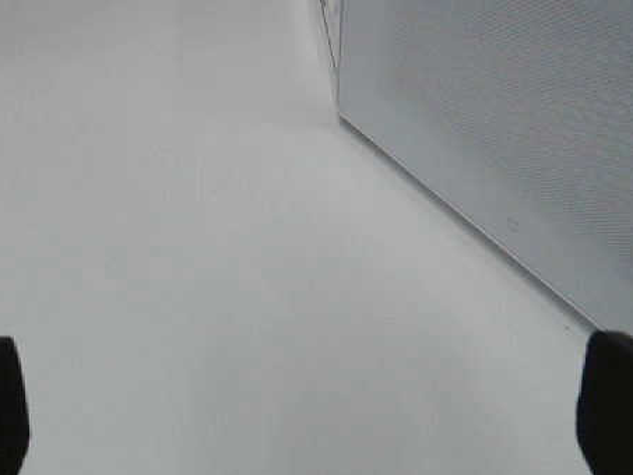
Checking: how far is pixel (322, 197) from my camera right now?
47.1 cm
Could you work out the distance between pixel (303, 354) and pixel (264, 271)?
6.3 cm
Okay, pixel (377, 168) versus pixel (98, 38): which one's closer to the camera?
Pixel (377, 168)
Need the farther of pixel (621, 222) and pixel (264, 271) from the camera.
Pixel (264, 271)
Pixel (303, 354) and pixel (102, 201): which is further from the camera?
Pixel (102, 201)
